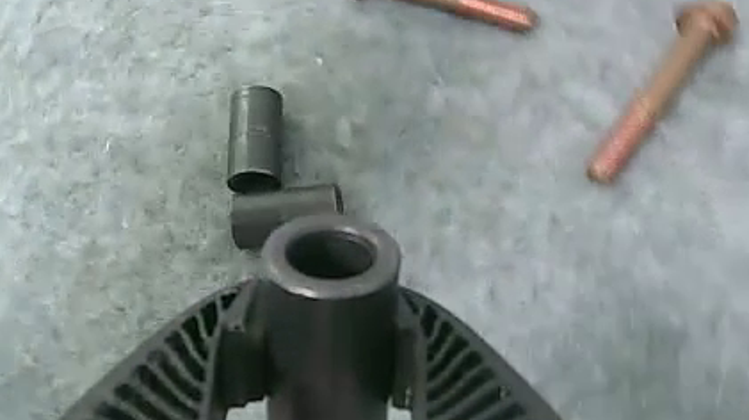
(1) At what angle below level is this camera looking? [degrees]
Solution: 64 degrees
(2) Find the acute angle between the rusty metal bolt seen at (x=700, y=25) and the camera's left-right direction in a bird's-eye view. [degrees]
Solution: 47 degrees
